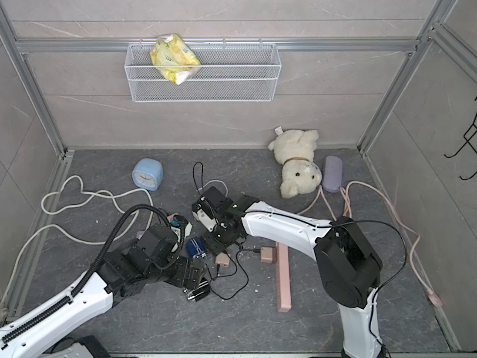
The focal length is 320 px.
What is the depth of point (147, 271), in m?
0.60
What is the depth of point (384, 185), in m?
1.18
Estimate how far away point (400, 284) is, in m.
0.90
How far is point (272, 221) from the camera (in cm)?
61.7
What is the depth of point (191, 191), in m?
1.10
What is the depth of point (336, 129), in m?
1.21
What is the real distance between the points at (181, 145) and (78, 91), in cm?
42.3
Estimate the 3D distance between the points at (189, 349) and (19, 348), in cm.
46.8
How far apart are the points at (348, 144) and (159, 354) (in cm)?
101.4
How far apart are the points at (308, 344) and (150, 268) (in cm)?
48.4
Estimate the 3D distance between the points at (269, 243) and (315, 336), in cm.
27.2
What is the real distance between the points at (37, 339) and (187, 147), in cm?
89.4
